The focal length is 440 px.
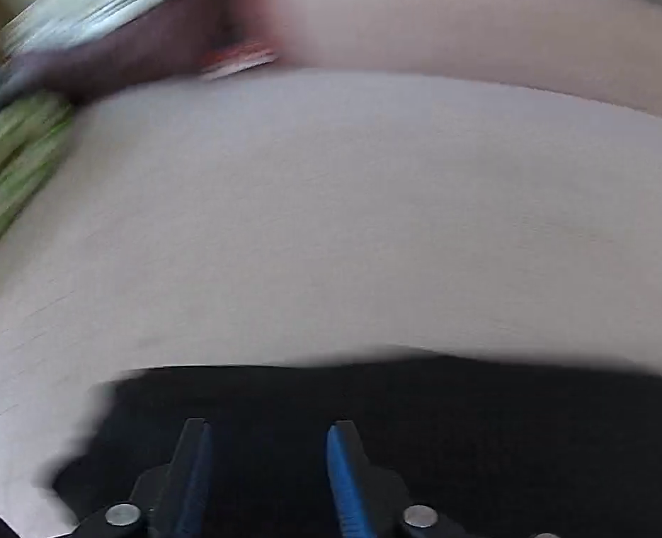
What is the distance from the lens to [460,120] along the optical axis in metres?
0.459

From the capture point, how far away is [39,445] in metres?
0.281

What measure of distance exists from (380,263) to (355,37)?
0.381 m

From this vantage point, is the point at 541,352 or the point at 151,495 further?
the point at 541,352

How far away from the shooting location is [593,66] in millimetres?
435

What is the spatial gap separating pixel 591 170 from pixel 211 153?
16.83 inches

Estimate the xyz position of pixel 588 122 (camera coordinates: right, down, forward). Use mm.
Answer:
(306, -178, 429)

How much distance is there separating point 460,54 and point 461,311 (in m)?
0.382

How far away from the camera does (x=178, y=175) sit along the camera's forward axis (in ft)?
1.606

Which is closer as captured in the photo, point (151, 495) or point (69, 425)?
point (151, 495)

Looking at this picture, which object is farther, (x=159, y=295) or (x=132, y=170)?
(x=132, y=170)

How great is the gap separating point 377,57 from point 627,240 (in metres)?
0.405

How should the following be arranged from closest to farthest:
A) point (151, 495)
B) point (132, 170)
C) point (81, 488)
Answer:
point (151, 495) → point (81, 488) → point (132, 170)

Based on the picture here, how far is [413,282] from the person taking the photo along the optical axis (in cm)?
32.6

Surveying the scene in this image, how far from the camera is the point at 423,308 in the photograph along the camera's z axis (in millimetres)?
311

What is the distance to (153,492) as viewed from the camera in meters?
0.080

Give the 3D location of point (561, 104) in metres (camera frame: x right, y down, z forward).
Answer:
(0.291, -0.209, 0.462)

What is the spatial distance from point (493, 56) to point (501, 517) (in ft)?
1.694

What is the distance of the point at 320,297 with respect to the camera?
33.5cm

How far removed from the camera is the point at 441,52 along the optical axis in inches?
20.36

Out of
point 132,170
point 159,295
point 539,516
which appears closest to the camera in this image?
point 539,516

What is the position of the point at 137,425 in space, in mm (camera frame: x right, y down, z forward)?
(-139, 113, 280)

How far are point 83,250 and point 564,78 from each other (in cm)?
62.4
